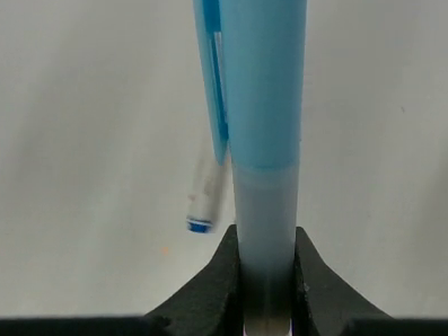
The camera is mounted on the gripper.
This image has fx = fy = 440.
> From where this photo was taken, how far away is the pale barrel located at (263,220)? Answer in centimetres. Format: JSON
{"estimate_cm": 10.0}
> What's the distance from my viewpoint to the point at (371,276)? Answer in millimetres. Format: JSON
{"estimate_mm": 276}
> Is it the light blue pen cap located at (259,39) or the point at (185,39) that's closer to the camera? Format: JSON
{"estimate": "light blue pen cap located at (259,39)"}
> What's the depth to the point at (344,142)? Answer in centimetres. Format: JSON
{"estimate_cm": 29.4}
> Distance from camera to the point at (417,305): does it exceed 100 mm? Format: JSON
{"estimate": true}
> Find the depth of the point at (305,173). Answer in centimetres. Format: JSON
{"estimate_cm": 29.9}
